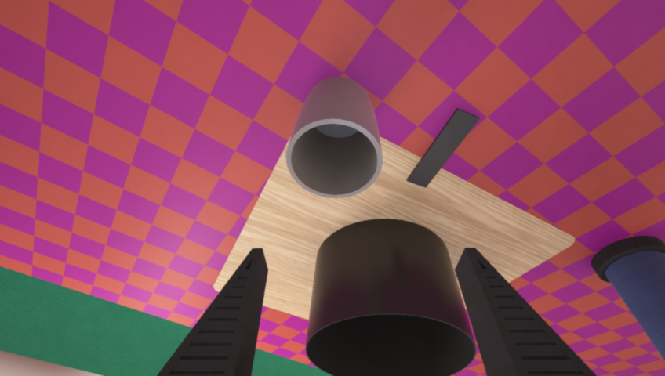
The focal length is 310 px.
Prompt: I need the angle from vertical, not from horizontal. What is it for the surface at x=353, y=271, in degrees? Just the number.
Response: 0

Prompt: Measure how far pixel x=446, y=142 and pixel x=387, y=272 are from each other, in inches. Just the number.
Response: 6.5

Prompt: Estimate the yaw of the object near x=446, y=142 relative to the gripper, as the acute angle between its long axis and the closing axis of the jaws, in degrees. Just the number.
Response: 68

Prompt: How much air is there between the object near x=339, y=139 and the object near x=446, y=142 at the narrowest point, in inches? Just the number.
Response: 3.1

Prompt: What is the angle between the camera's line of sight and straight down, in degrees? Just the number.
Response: 40

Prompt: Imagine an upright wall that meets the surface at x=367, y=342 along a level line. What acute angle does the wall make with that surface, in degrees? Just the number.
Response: 0

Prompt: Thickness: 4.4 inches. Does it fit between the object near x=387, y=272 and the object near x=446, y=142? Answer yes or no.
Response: No.

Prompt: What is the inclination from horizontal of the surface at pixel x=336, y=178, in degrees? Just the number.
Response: 89

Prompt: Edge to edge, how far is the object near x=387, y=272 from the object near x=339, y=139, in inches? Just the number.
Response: 5.2

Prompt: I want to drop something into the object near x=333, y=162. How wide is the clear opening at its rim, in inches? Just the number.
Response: 2.8

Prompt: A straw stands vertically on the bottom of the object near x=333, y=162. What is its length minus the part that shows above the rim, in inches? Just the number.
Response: 3.6

